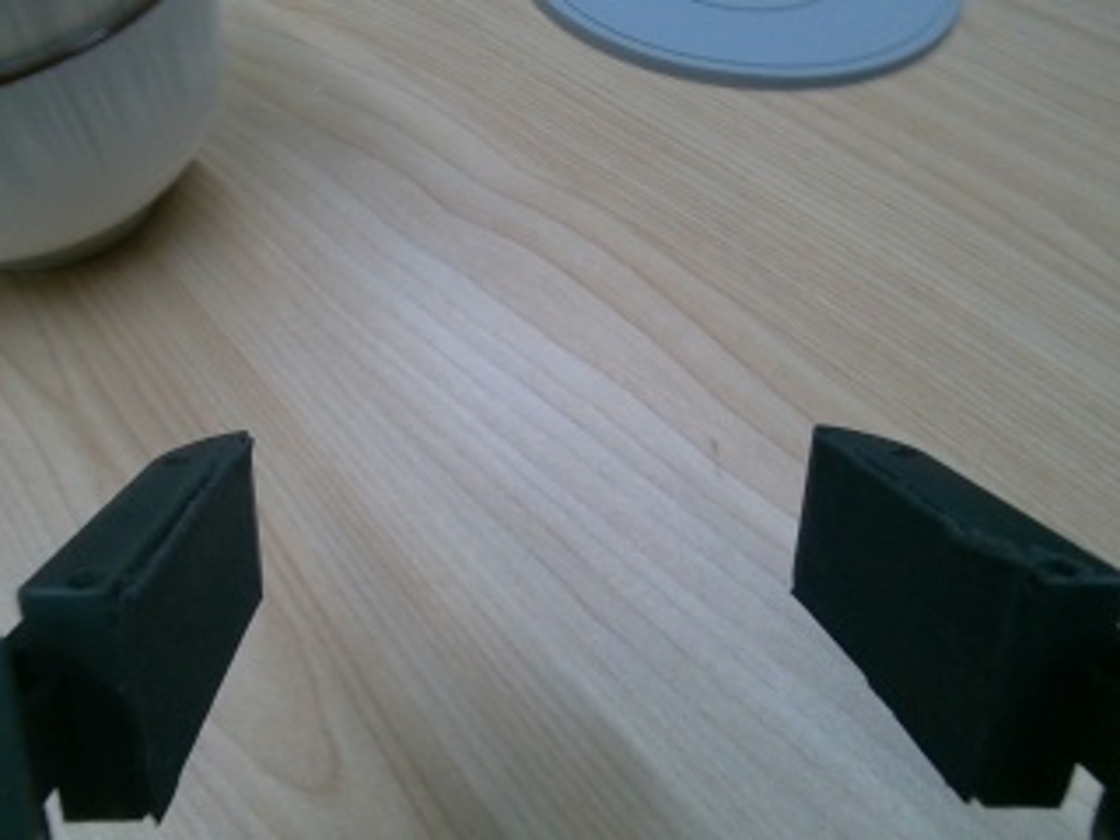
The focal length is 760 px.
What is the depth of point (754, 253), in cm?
20.0
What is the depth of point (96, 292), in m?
0.190
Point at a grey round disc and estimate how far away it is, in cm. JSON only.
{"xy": [761, 43], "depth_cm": 24.8}
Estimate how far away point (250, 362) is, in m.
0.178
